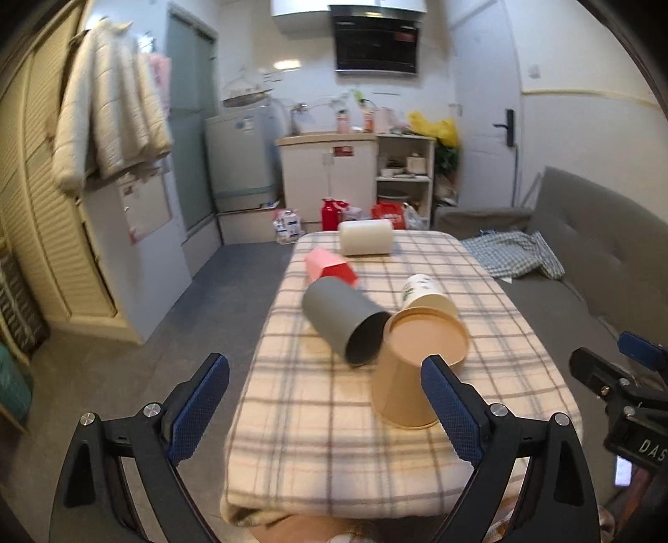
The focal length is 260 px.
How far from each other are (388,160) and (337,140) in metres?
0.514

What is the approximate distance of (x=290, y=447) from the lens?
20.1cm

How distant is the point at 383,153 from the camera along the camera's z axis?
1.923 metres

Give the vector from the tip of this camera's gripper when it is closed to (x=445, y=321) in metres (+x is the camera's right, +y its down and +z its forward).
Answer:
(0.110, -0.003, 0.082)

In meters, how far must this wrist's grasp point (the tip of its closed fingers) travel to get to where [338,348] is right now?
0.136

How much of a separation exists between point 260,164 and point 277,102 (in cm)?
73.8

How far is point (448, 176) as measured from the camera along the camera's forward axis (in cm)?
199.9

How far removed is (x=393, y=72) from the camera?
1613 mm

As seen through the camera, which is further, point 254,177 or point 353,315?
point 254,177

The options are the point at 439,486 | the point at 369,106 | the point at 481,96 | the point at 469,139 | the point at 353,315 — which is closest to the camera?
the point at 439,486

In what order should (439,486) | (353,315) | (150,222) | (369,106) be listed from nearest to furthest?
(439,486)
(353,315)
(150,222)
(369,106)

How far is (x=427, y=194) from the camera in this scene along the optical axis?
6.482ft

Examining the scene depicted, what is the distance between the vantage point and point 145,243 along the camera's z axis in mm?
1069

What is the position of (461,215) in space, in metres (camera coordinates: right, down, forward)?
(0.629, -0.322, 1.028)

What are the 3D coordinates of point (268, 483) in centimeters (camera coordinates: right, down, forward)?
(-4.7, 16.8, 16.8)

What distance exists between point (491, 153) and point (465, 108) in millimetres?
572

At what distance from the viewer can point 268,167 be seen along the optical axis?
69.55 inches

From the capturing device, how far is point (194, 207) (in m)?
1.634

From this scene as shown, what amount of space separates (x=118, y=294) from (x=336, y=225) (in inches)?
54.99

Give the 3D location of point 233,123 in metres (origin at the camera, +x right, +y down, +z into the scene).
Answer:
(-0.669, -1.191, 1.532)

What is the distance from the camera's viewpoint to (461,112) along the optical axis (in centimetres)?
160.6

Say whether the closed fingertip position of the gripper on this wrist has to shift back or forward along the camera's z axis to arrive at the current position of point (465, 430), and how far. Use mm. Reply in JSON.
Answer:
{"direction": "back", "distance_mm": 66}

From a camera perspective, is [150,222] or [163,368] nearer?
[163,368]

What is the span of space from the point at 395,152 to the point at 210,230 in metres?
1.656

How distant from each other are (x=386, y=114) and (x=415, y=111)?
1.391ft

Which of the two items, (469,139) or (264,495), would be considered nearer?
(264,495)

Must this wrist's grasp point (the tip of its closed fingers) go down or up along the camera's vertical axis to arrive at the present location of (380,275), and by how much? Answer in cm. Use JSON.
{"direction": "up", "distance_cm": 5.3}
